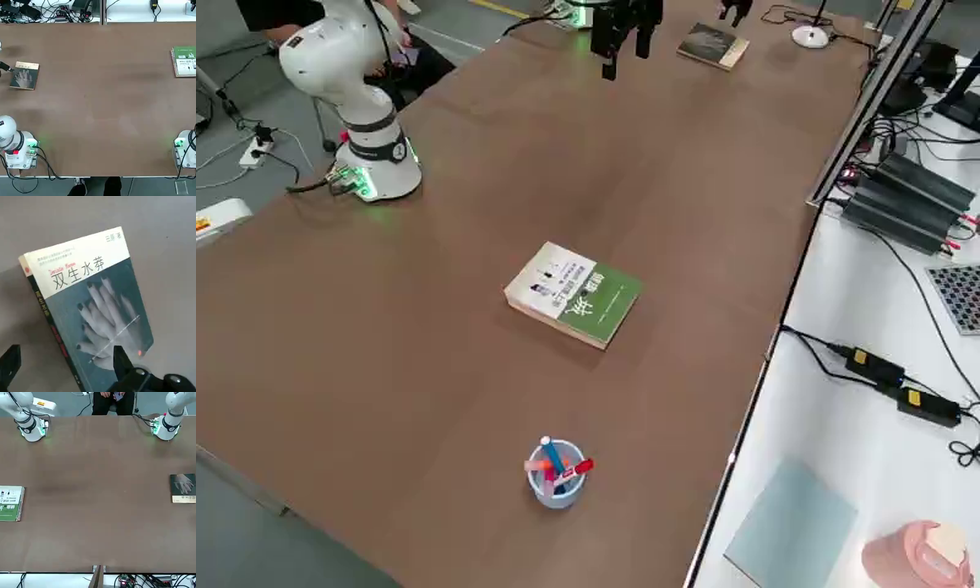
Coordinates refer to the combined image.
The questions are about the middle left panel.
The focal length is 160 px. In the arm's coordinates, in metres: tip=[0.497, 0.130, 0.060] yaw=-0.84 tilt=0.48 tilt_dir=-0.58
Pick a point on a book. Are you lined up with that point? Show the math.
Book: at (94, 314)
Spot straight below the gripper: (60, 342)
Offset right in the image: about 0.050 m
Offset up in the image: about 0.026 m
Image right, in the arm's axes = (cos(yaw), sin(yaw)) = (cos(-0.84), sin(-0.84)) = (0.667, -0.745)
Image up, in the arm's axes = (-sin(yaw), cos(yaw)) = (0.745, 0.667)
Move = offset right * image right + offset up * image up = 0.050 * (0.667, -0.745) + 0.026 * (0.745, 0.667) = (0.053, -0.020) m
Target = tip + move = (0.497, 0.130) + (0.053, -0.020) = (0.550, 0.110) m
Distance to move = sqrt(0.053^2 + (-0.020)^2) = 0.057 m
Lined up (within 0.02 m)? 0.057 >= 0.02, so no
